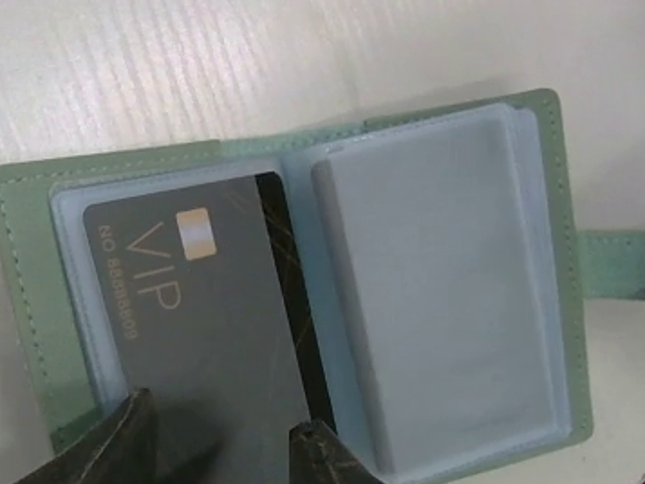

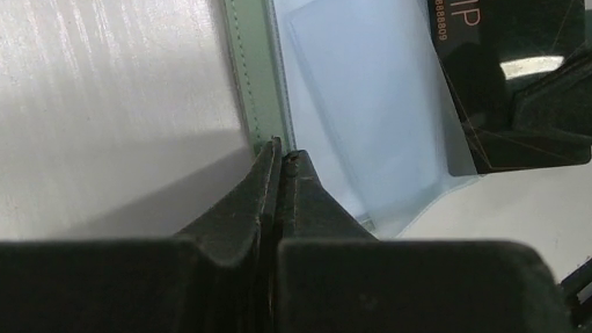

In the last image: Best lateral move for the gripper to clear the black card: left.
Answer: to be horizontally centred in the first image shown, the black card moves right.
